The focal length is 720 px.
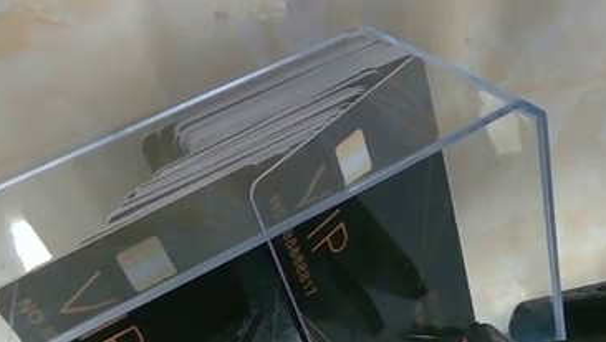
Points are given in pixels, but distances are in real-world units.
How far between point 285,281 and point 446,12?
0.09 metres

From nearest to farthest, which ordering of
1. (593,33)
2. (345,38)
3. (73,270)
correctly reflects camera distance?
(73,270) → (345,38) → (593,33)

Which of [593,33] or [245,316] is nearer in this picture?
[245,316]

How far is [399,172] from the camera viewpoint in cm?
14.9

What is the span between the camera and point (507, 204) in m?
0.22

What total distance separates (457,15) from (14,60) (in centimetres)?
10.6

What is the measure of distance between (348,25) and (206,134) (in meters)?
0.04

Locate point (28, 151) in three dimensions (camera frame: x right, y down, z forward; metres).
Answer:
(-0.059, -0.004, 0.161)

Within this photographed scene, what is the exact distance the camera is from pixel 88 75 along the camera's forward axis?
159mm

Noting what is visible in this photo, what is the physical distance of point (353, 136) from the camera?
15.0 centimetres

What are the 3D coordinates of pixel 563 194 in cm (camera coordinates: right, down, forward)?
(8.6, 0.8, 22.9)

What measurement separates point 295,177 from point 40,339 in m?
0.06

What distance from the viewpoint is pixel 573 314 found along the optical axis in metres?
0.16

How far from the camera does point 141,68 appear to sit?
6.40 inches

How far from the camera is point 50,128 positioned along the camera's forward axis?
160 millimetres

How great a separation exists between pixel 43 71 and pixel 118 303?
0.176ft

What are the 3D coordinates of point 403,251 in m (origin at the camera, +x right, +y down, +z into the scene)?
(0.022, 0.018, 0.157)

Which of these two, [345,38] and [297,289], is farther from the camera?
[345,38]

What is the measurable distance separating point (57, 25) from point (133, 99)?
22 mm

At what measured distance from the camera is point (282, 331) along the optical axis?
0.15m

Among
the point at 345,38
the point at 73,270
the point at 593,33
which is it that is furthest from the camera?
the point at 593,33

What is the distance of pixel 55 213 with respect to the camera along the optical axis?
0.17m
